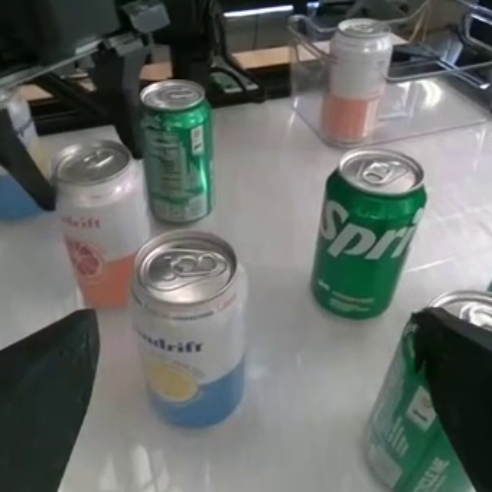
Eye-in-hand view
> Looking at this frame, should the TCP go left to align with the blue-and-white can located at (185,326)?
Yes.
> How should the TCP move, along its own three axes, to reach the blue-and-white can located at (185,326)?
Left by 1.0 inches, down by 2.4 inches and forward by 4.2 inches.
